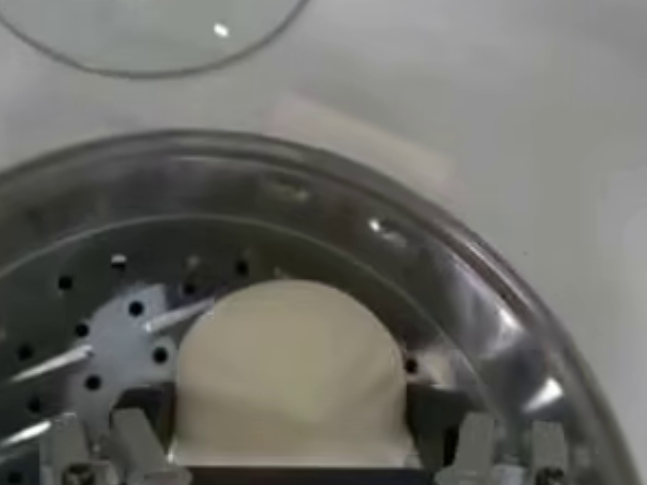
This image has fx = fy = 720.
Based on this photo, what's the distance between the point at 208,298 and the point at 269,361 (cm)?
10.0 centimeters
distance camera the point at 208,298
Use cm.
31.1 centimeters
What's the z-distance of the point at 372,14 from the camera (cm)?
56.0 centimeters
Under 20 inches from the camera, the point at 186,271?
yes
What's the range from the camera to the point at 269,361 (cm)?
21.8 centimeters
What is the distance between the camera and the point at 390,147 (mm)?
524 millimeters
